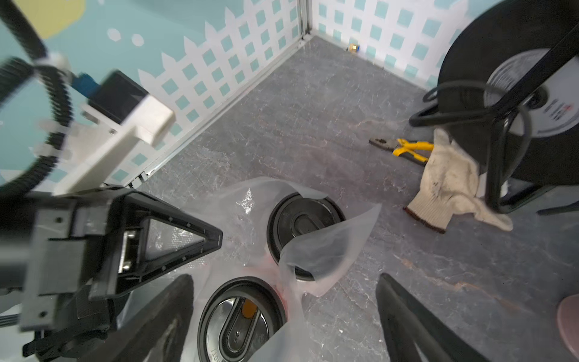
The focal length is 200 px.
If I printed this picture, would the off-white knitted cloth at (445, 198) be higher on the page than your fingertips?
yes
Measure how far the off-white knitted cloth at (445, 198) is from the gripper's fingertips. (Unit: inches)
15.7
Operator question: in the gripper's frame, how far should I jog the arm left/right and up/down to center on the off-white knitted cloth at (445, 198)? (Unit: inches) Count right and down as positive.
11.4, 4.3
